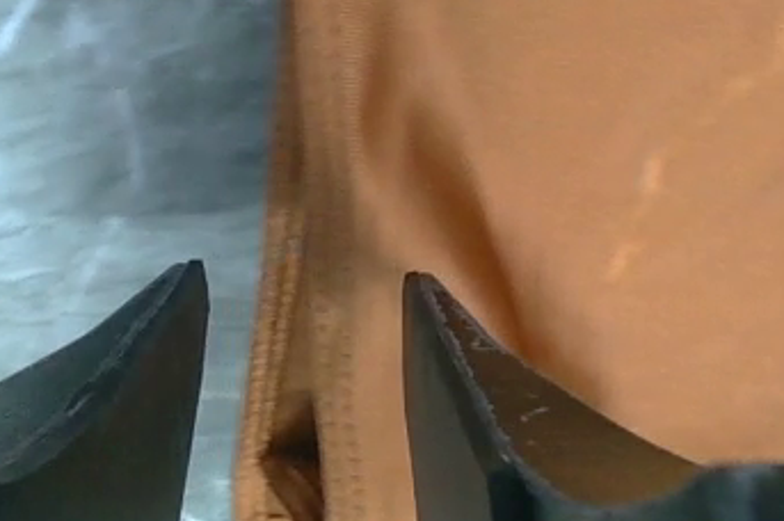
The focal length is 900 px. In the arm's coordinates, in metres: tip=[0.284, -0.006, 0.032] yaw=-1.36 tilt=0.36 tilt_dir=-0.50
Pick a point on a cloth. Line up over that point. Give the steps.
Cloth: pixel (677, 55)
Spot straight below the gripper: (278, 205)
Offset right in the image ≈ 0.077 m
Offset up in the image ≈ 0.023 m
Image right, in the arm's axes = (cos(yaw), sin(yaw)) = (cos(-1.36), sin(-1.36)) = (0.209, -0.978)
Image up, in the arm's axes = (-sin(yaw), cos(yaw)) = (0.978, 0.209)
Move = offset right × image right + offset up × image up = 0.077 × (0.209, -0.978) + 0.023 × (0.978, 0.209) = (0.039, -0.070) m
Goal = tip + move = (0.284, -0.006) + (0.039, -0.070) = (0.323, -0.076) m
Distance to move = √(0.039² + (-0.070)²) = 0.080 m
Lined up before the move (within 0.02 m)? 0.080 ≥ 0.02, so no
